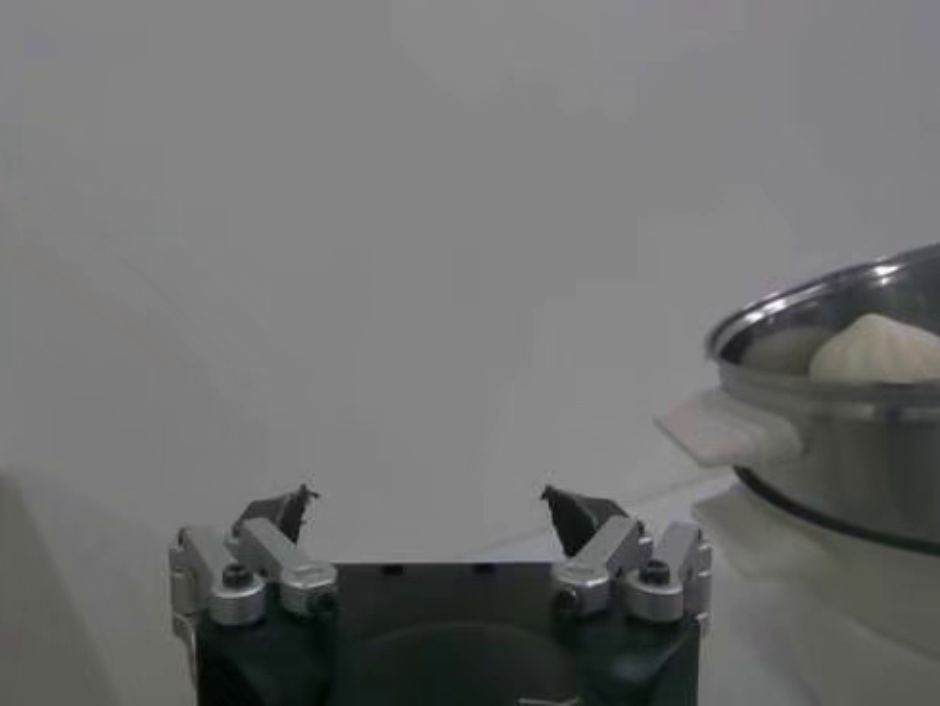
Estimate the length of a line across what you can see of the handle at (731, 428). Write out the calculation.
Real size: about 7.0 cm
Endpoints: (660, 428), (795, 428)
Size in the image = 795 - 660 = 135 px
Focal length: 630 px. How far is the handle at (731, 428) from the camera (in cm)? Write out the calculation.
Depth = focal length * real size / size in the image = 630 * 7.0 / 135 = 32.7 cm
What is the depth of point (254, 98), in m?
0.62
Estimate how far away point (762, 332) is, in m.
0.42
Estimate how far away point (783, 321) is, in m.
0.42
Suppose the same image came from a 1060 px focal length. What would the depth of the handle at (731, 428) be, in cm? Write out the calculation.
Depth = focal length * real size / size in the image = 1060 * 7.0 / 135 = 55.0 cm
